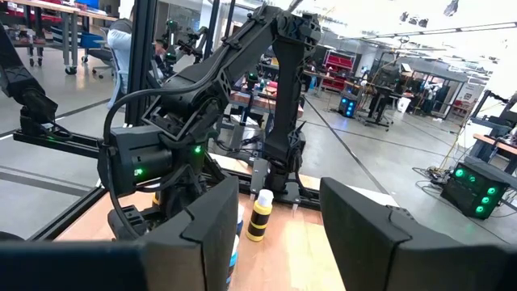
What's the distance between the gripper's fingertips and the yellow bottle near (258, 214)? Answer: Roughly 38.9 cm.
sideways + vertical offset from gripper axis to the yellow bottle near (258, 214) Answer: 0.9 cm left, then 23.6 cm down.
